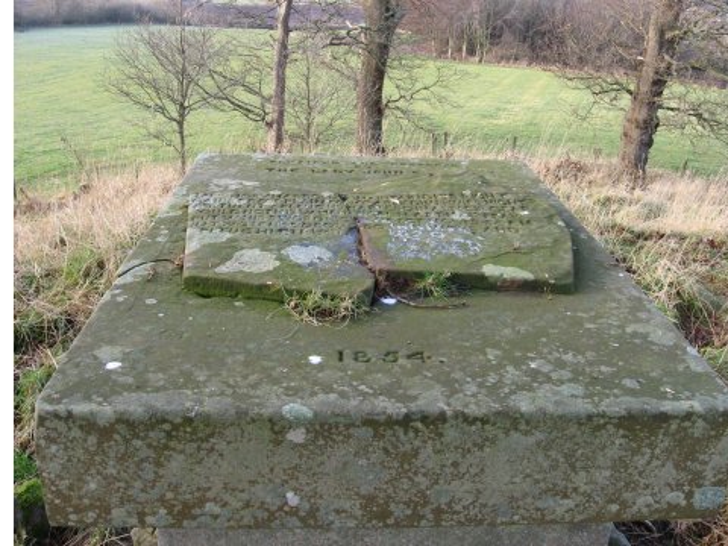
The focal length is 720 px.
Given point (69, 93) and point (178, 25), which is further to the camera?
point (69, 93)

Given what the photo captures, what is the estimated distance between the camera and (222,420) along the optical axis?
5.52 ft

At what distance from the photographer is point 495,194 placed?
3019 mm

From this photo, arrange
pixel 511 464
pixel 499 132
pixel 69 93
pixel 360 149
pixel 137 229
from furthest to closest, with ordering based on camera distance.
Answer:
pixel 69 93 → pixel 499 132 → pixel 360 149 → pixel 137 229 → pixel 511 464

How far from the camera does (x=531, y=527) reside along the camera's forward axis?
84.3 inches

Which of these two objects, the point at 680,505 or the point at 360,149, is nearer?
the point at 680,505

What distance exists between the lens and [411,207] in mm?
2833

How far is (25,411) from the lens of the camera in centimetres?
311

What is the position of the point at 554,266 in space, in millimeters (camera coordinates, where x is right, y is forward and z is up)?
(630, 2384, 23)

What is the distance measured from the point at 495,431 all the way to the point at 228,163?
2.24 metres

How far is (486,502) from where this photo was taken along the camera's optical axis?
70.6 inches

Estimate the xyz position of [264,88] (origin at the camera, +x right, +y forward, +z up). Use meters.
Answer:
(-2.03, 14.79, 3.76)

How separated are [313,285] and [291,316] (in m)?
0.14

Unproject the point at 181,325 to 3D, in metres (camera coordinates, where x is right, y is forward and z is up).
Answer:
(-0.52, 2.05, -0.15)

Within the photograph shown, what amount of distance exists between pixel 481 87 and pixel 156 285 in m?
20.7

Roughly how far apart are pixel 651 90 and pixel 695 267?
16.4ft

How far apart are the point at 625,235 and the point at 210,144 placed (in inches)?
322

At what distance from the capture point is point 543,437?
1.73m

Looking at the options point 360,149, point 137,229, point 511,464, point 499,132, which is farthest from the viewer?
point 499,132

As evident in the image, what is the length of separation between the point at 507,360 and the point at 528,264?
0.56 m

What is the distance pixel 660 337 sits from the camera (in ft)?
6.82

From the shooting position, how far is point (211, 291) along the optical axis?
7.35ft

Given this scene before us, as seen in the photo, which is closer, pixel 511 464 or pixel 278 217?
pixel 511 464
